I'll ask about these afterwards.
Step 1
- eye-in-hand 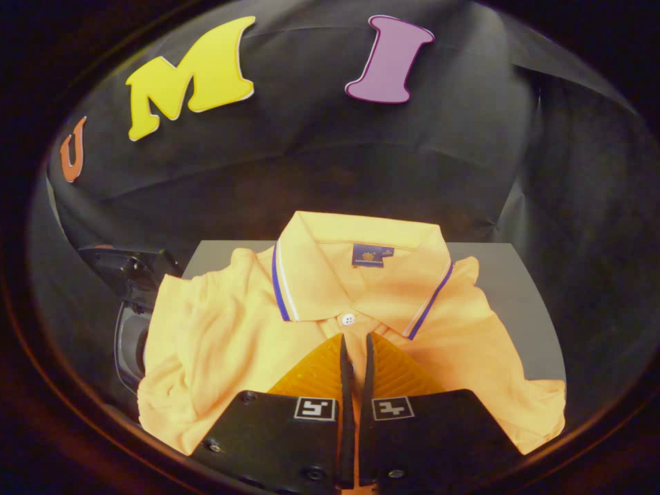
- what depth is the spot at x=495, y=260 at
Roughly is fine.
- Around 177 mm.
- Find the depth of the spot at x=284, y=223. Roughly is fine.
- 636 mm.
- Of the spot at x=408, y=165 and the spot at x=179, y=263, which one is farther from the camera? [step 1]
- The spot at x=179, y=263, by depth.
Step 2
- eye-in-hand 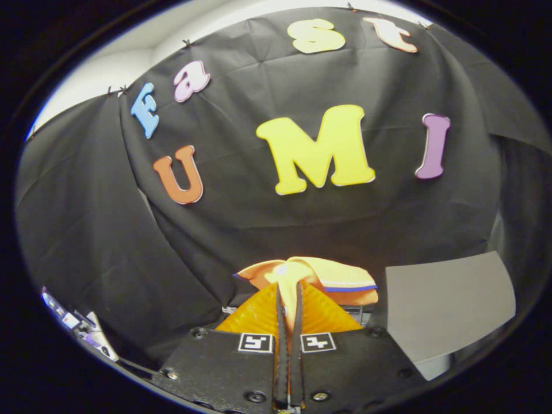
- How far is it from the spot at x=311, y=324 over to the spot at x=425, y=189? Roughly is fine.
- Straight line: 750 mm.
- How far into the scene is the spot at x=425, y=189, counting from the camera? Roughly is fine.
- About 545 mm.
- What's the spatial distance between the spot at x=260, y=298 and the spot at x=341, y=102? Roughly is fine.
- That's roughly 632 mm.
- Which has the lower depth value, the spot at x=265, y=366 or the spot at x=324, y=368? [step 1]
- The spot at x=324, y=368, it seems.
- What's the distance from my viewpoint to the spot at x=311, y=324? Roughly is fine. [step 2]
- Depth: 77 mm.
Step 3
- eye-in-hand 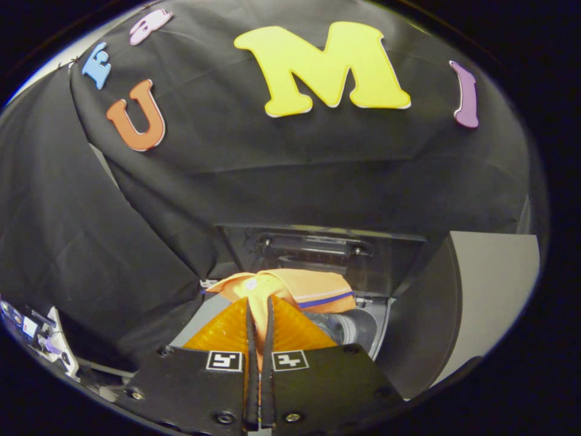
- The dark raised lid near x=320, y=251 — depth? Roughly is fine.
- About 299 mm from the camera.
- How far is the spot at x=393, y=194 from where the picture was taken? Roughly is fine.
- Approximately 565 mm.
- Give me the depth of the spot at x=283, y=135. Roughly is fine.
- 487 mm.
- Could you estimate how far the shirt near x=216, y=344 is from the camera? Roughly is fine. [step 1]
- Looks like 127 mm.
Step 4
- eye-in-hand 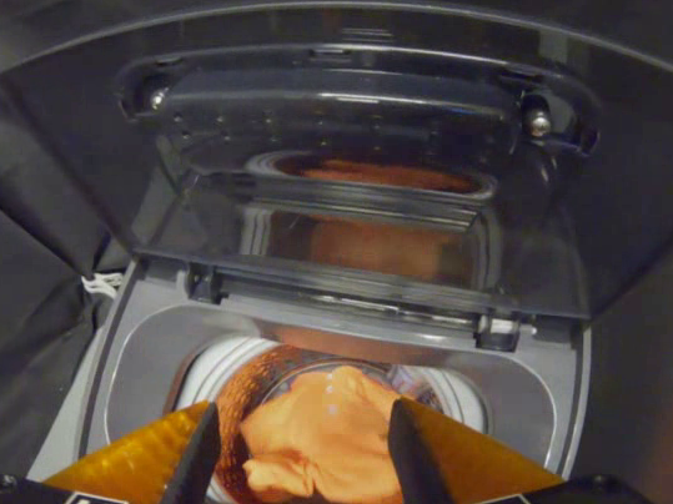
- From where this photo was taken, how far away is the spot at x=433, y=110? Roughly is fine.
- The camera is 127 mm from the spot at x=433, y=110.
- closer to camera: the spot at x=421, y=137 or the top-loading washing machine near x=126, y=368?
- The spot at x=421, y=137 sits closer.
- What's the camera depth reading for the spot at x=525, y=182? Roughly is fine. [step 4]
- About 145 mm.
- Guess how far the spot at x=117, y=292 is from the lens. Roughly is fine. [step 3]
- Depth: 669 mm.
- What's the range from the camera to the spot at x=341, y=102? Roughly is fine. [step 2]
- Approximately 483 mm.
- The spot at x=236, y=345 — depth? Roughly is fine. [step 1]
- Approximately 129 mm.
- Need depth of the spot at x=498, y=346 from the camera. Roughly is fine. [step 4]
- It's about 235 mm away.
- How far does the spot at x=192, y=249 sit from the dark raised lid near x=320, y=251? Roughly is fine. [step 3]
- ~925 mm
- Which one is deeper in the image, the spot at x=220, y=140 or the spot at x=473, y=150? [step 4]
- It's the spot at x=220, y=140.
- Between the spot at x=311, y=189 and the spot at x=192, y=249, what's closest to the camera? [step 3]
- The spot at x=311, y=189 is closer.
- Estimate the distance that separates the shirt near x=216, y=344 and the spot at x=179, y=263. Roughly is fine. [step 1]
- Roughly 810 mm in a straight line.
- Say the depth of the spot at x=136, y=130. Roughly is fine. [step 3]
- Roughly 495 mm from the viewpoint.
